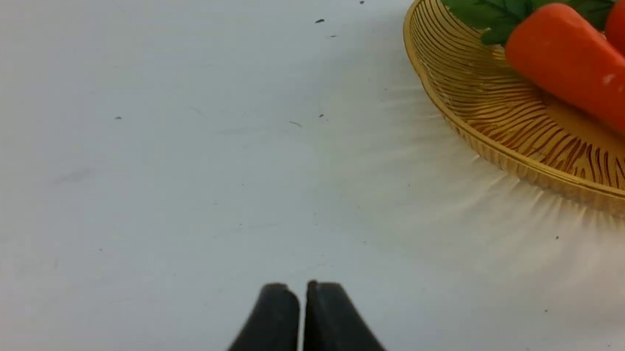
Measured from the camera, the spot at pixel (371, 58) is 40.4 cm away.
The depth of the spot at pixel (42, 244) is 30.2 cm.
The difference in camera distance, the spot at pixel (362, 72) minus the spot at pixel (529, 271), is 11.3 cm.
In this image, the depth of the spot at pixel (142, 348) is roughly 25.9 cm.
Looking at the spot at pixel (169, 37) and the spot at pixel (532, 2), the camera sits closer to the spot at pixel (532, 2).
